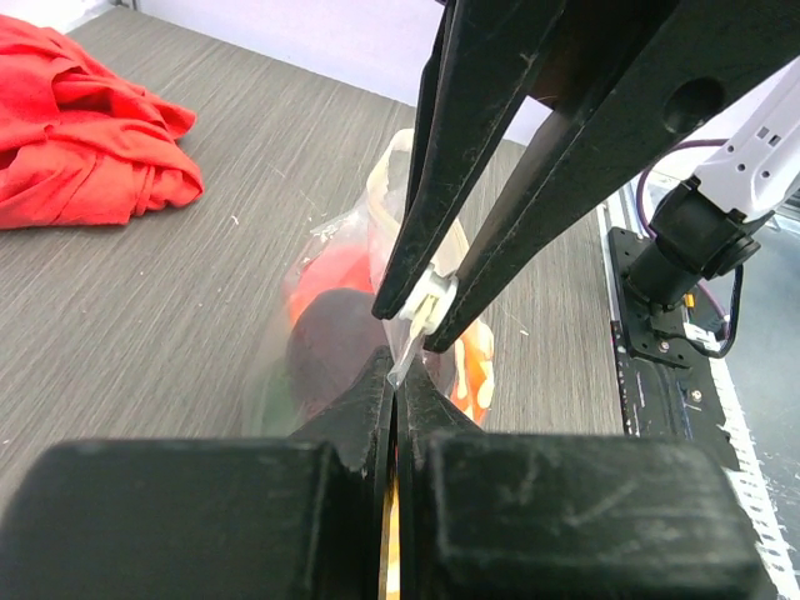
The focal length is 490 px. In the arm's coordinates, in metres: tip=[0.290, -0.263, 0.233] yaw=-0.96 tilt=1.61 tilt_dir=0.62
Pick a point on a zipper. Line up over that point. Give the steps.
Zipper: pixel (404, 354)
Where the gripper would land: (393, 357)
Error right in the image ≈ -0.002 m
Error up in the image ≈ -0.017 m
Image right, in the arm's axes = (cos(yaw), sin(yaw)) = (cos(-0.96), sin(-0.96)) = (0.574, -0.819)
Image up, in the arm's axes = (-sin(yaw), cos(yaw)) = (0.819, 0.574)
Move = error right · image right + error up · image up = -0.002 · (0.574, -0.819) + (-0.017) · (0.819, 0.574) = (-0.015, -0.008) m
Goal = tip + move = (0.290, -0.263) + (-0.015, -0.008) = (0.275, -0.271) m
Length of the move = √((-0.015)² + (-0.008)²) = 0.017 m
Lined up already (within 0.02 m)? 0.017 < 0.02, so yes
